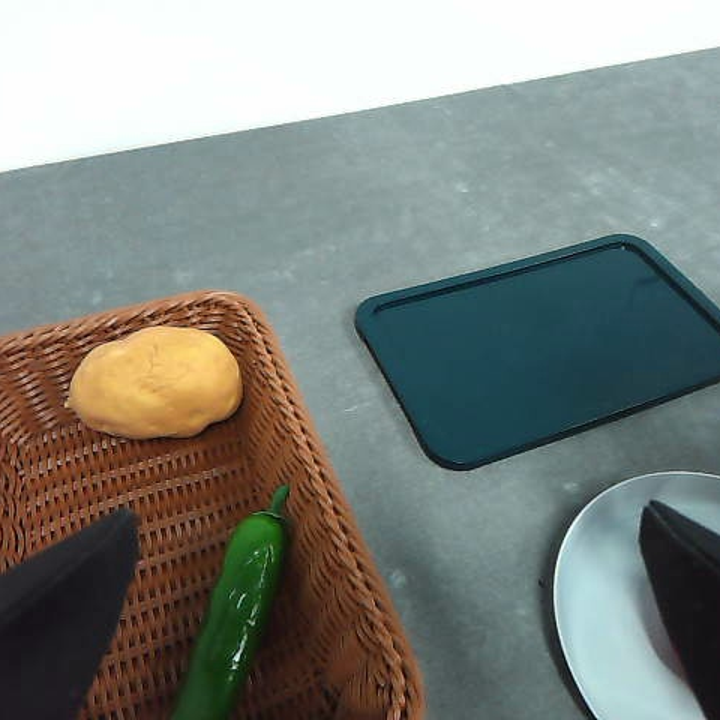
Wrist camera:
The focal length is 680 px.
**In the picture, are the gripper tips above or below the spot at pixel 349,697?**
above

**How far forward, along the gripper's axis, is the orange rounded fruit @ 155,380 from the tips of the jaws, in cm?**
25.1

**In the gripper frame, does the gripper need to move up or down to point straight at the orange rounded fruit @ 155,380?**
down

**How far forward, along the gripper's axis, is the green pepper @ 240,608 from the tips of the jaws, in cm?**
16.0

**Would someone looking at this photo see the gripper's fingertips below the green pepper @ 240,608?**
no

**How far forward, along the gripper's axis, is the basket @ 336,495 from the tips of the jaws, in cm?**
19.6

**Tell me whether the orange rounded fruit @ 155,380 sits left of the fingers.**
yes

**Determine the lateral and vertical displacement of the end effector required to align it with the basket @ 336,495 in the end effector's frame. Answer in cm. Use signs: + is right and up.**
[-2.9, -11.5]

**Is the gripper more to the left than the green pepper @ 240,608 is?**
no

